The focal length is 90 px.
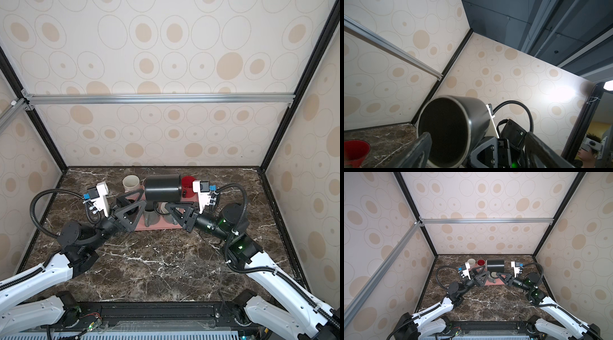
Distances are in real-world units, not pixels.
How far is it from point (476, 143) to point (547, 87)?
29.96 inches

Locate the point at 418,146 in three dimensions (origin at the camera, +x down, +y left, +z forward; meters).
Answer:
(0.046, 0.047, 0.075)

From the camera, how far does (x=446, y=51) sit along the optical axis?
0.779m

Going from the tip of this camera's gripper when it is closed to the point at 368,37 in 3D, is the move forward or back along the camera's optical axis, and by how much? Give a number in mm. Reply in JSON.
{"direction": "forward", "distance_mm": 266}

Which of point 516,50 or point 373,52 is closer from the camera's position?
point 373,52

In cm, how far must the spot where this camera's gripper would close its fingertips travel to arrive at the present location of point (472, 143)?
1.1

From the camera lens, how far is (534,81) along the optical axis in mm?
704

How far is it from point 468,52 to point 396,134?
75.4 cm

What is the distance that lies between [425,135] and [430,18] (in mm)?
659

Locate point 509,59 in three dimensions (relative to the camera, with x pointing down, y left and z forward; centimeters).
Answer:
(-19.0, -26.7, 77.8)

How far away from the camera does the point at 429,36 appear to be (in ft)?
1.956

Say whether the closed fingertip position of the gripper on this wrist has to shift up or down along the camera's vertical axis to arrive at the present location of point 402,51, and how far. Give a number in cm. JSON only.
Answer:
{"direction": "up", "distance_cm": 20.9}

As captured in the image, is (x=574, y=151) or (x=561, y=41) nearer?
(x=574, y=151)

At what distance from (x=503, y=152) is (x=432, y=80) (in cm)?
75.9

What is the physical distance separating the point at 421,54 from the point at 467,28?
0.487m

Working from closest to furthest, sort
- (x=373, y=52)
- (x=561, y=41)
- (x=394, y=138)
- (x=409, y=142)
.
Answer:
1. (x=373, y=52)
2. (x=394, y=138)
3. (x=409, y=142)
4. (x=561, y=41)

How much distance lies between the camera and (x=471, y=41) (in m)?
0.894

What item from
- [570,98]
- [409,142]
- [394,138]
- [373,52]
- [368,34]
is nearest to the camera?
[368,34]

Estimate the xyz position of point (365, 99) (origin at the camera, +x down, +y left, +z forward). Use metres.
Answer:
(0.072, 0.563, 0.474)

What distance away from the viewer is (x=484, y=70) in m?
0.801

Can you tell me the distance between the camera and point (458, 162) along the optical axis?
0.097 meters

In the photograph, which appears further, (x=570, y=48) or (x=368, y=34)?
(x=570, y=48)

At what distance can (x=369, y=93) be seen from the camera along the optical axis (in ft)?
1.558

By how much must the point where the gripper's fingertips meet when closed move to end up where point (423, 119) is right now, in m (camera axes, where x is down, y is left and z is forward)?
(-0.009, 0.068, 0.025)

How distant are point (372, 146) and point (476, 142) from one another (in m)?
0.631

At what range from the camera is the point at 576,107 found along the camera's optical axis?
2.020 feet

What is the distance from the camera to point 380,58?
17.57 inches
